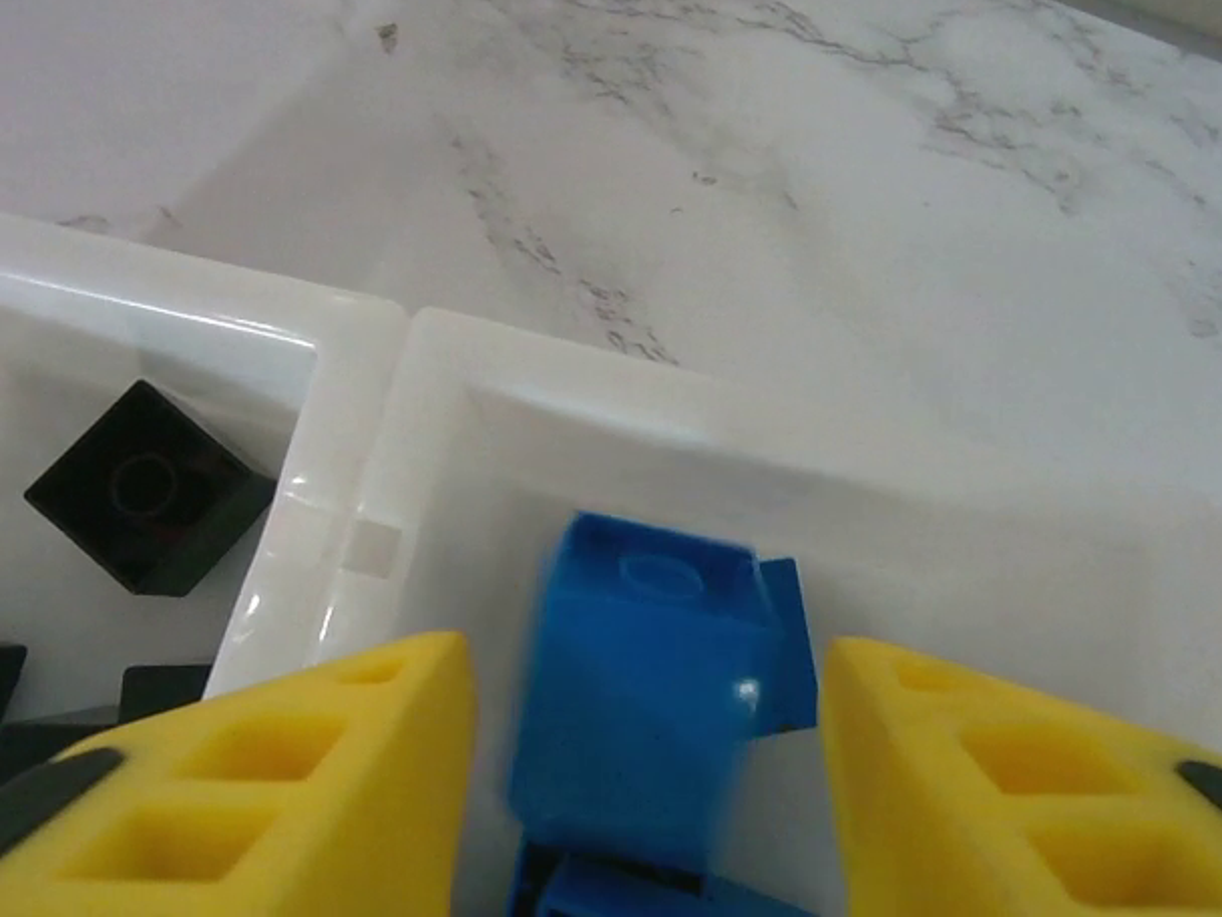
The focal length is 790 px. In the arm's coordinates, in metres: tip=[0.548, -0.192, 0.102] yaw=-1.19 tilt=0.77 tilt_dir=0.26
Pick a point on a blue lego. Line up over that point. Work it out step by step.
Blue lego: pixel (634, 696)
Going straight down, the gripper lands at: (633, 668)
Gap right in the picture ≈ 0.001 m
Gap up in the picture ≈ -0.004 m
Picture right, in the arm's axes = (cos(yaw), sin(yaw)) = (cos(-1.19), sin(-1.19)) = (0.372, -0.928)
Picture up, in the arm's axes = (-sin(yaw), cos(yaw)) = (0.928, 0.372)
Move = gap right × picture right + gap up × picture up = 0.001 × (0.372, -0.928) + (-0.004) × (0.928, 0.372) = (-0.003, -0.002) m
Goal = tip + move = (0.548, -0.192) + (-0.003, -0.002) = (0.545, -0.194) m
Length of the move = √((-0.003)² + (-0.002)²) = 0.004 m
Lined up before moving (within 0.02 m)? 0.004 < 0.02, so yes
